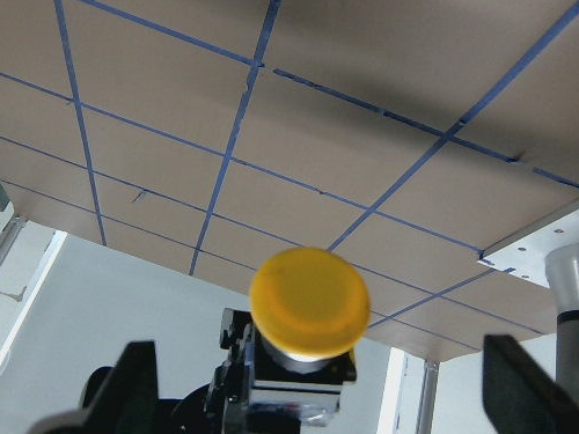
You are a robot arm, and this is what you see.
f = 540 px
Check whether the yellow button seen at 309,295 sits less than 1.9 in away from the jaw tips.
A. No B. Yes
B
